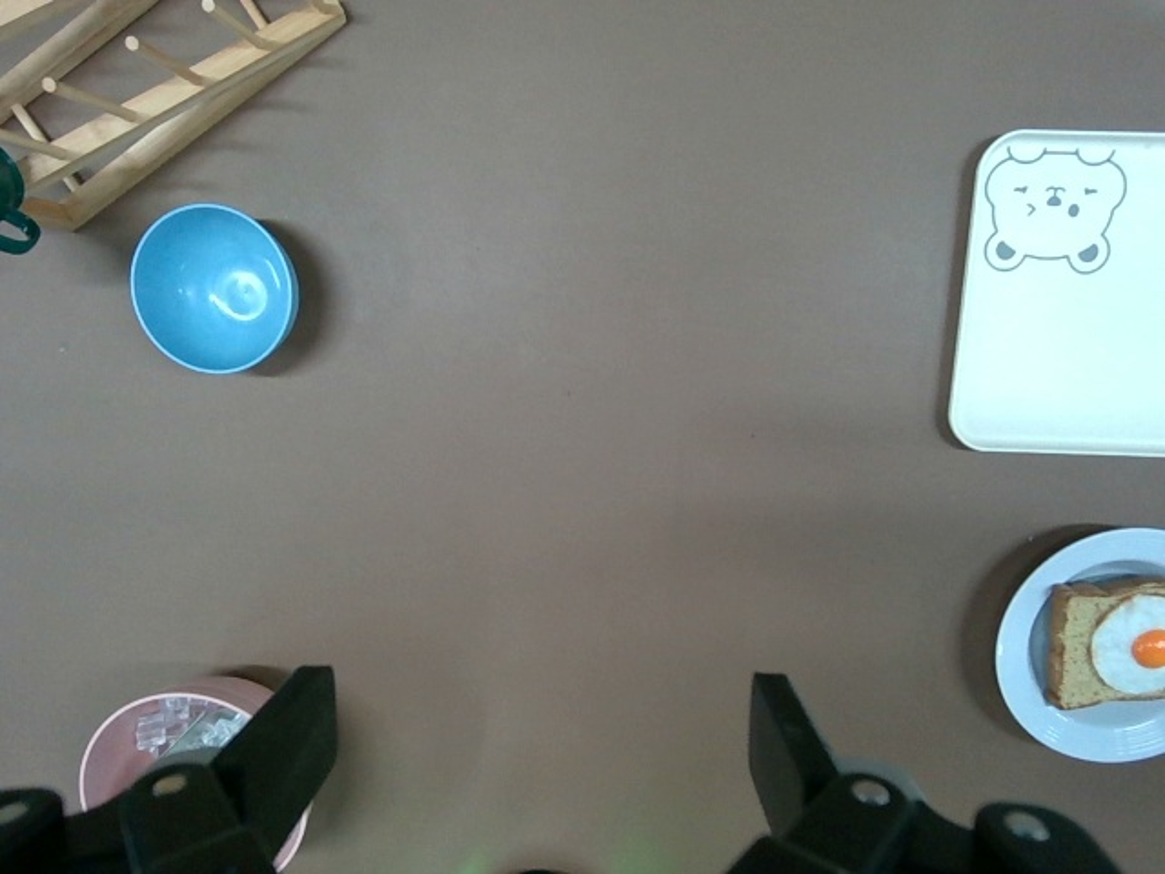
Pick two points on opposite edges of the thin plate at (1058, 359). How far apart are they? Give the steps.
Actual size ≈ 26.8 cm
Edge pixels: (1056, 132), (1056, 452)
Size in the image = 452 - 132 = 320 px
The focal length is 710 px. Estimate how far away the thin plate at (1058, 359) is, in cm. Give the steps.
Distance = focal length · actual size / size in the image = 710 · 26.8 / 320 = 59.5 cm
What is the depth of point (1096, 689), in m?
0.598
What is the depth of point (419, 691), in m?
0.670
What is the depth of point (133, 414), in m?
0.635
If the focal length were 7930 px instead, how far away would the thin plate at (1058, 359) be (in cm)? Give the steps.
Distance = focal length · actual size / size in the image = 7930 · 26.8 / 320 = 664.1 cm
